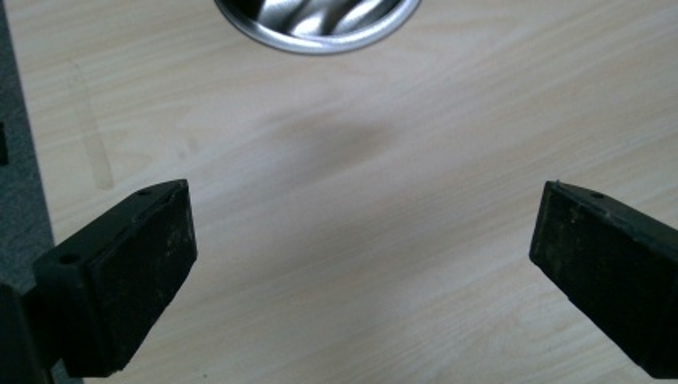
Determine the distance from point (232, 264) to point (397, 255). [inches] 3.4 inches or so.
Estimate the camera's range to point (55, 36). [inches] Maybe 8.4 inches.
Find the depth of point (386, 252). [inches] About 7.2 inches from the camera.
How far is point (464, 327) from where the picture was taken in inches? Its depth is about 6.9 inches.
